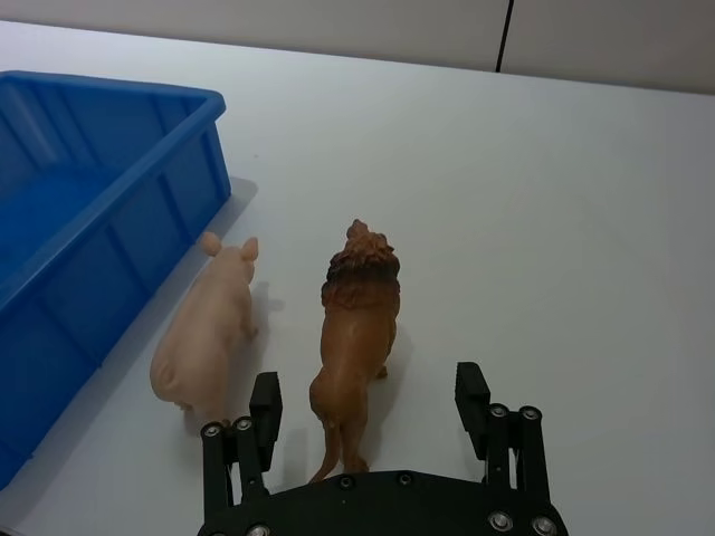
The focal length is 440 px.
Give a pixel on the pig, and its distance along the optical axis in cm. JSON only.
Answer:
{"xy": [208, 335], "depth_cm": 18.1}

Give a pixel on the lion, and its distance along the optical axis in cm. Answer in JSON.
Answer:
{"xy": [358, 323], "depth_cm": 16.7}

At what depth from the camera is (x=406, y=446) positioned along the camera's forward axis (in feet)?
0.64

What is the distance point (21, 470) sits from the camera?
189mm

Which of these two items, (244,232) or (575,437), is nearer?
(575,437)

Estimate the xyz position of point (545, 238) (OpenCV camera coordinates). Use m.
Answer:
(0.123, -0.020, 0.284)

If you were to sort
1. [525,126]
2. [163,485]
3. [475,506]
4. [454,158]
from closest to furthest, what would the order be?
[475,506]
[163,485]
[454,158]
[525,126]

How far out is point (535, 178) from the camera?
32.9cm

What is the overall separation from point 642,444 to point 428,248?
5.91 inches

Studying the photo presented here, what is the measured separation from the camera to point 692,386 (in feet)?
0.69

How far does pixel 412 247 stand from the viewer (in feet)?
0.93

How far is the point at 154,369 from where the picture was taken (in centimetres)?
17.1

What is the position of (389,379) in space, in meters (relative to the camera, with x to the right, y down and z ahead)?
(0.017, 0.055, 0.218)

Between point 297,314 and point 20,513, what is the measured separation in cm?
14.5

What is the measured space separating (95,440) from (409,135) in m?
0.31

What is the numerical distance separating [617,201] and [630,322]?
0.11m

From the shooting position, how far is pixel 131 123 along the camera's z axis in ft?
1.00

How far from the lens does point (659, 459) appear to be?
0.616ft

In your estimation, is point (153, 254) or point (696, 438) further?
point (153, 254)
